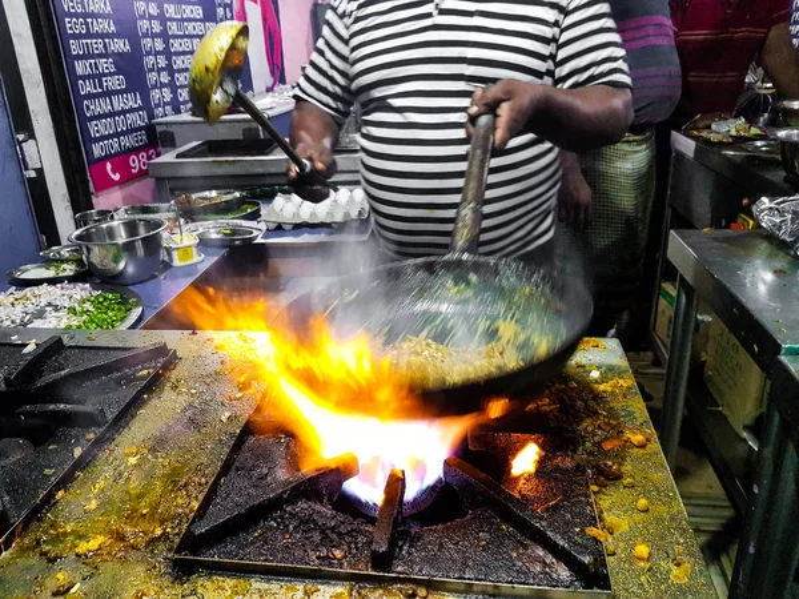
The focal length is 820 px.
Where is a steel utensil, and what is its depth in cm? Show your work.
Position in the image: (462, 305)
Opposite edges: (294, 300), (587, 321)
Size in the image = √((587 - 294)² + (321 - 300)²) = 294 px
Real size ≈ 39.4 cm
Distance = focal length · real size / size in the image = 820 · 39.4 / 294 = 109.9 cm
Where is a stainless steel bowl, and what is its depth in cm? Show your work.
Position in the image: (123, 249)
Opposite edges: (72, 242), (160, 248)
Size in the image = √((160 - 72)² + (248 - 242)²) = 88 px
Real size ≈ 19.5 cm
Distance = focal length · real size / size in the image = 820 · 19.5 / 88 = 181.7 cm
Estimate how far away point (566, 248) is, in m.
2.354
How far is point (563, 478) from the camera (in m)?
0.980
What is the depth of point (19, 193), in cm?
226.7
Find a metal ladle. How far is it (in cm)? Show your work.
Position in the image: (228, 92)
Opposite edges: (200, 41), (317, 200)
Size in the image = √((317 - 200)² + (200 - 41)²) = 197 px
Real size ≈ 30.2 cm
Distance = focal length · real size / size in the image = 820 · 30.2 / 197 = 125.7 cm
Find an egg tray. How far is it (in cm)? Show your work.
Position in the image: (313, 212)
Opposite edges: (261, 214), (368, 210)
Size in the image = √((368 - 261)² + (214 - 210)²) = 107 px
Real size ≈ 28.2 cm
Distance = focal length · real size / size in the image = 820 · 28.2 / 107 = 216.1 cm
